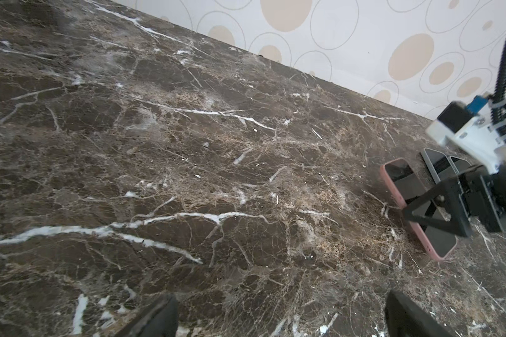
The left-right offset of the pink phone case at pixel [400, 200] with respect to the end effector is 19 centimetres right.
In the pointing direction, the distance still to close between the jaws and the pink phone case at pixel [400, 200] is 23 centimetres.
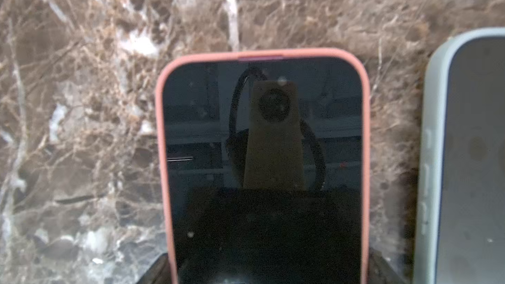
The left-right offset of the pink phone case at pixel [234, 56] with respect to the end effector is 1 centimetre left.
